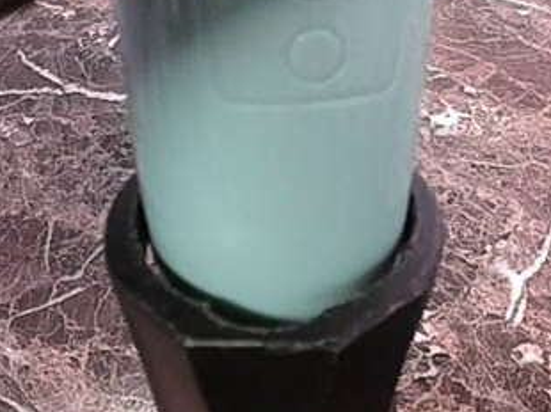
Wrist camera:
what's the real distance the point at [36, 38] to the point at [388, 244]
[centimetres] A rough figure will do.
Around 50 cm, point to point.
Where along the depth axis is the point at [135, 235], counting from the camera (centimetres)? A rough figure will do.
Close to 7 cm.
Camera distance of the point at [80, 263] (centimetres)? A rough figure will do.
Looks like 34 cm.
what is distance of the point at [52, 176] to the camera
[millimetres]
Somewhere near 382 mm.
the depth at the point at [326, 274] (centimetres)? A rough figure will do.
Roughly 6 cm.
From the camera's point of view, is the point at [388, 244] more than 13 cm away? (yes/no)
No
